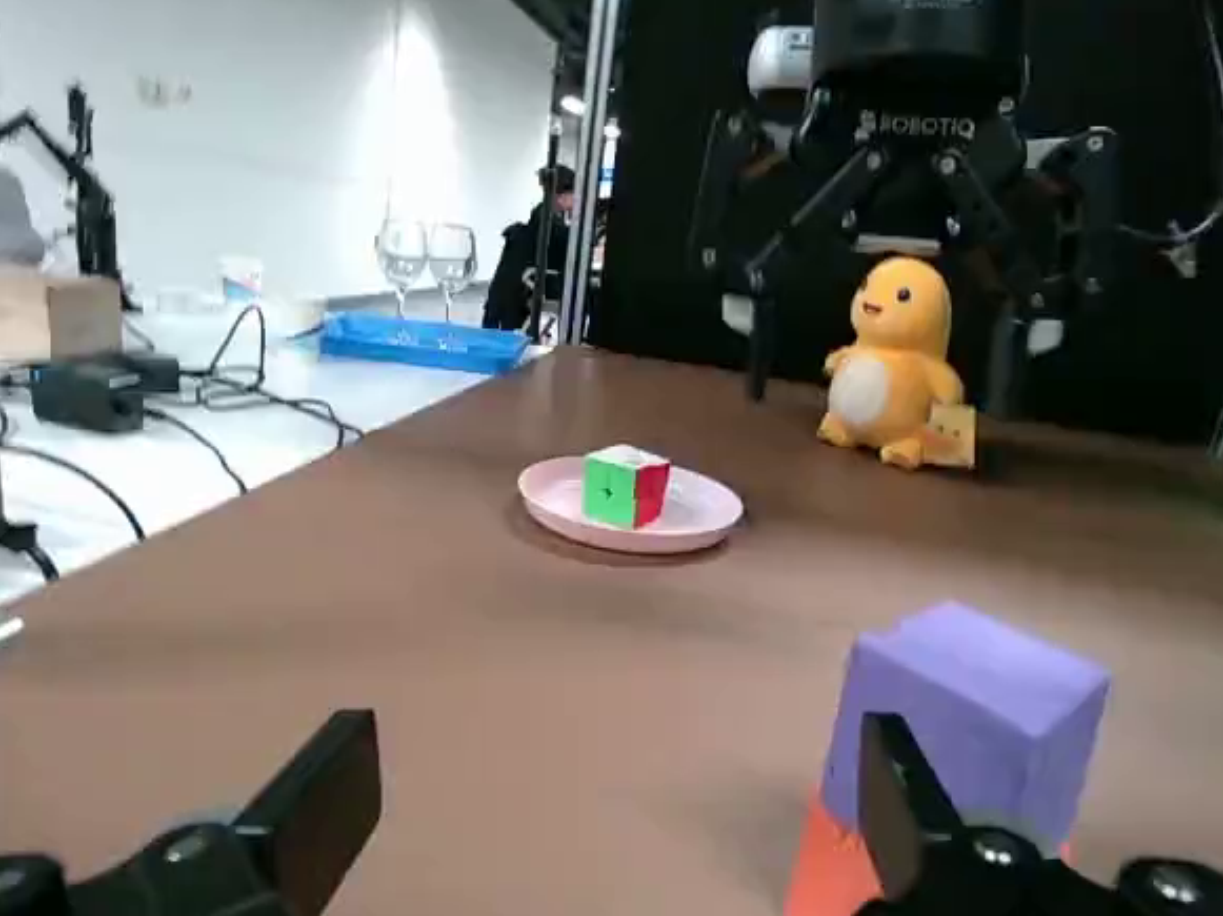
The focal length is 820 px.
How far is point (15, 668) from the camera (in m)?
0.369
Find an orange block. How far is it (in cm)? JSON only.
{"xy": [836, 879], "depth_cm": 26.6}
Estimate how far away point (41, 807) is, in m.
0.295
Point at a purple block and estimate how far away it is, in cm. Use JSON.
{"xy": [1005, 708], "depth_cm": 22.2}
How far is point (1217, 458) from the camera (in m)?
1.322
